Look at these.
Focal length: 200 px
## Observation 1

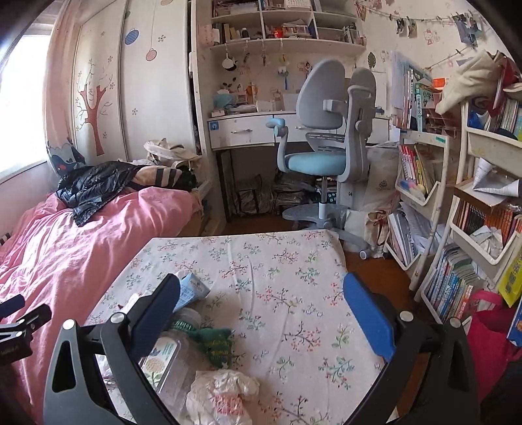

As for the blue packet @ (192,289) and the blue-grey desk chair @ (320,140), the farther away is the blue-grey desk chair.
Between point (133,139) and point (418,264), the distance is 183 centimetres.
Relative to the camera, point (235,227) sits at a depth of 149 centimetres.
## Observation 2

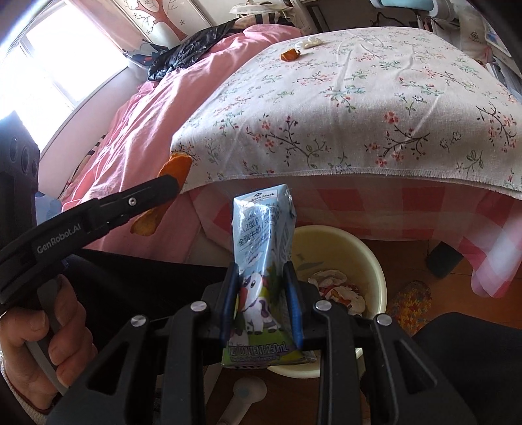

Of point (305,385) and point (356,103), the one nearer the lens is point (356,103).
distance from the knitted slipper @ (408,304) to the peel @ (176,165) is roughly 46 centimetres
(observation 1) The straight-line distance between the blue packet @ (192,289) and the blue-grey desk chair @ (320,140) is 72 centimetres.
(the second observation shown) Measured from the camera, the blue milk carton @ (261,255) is 11 centimetres away.
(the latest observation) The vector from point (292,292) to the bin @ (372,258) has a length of 19 centimetres.
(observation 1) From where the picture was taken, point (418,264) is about 65 centimetres away.
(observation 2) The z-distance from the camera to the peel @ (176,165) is 14 centimetres.
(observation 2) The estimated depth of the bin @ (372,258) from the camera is 22 centimetres.
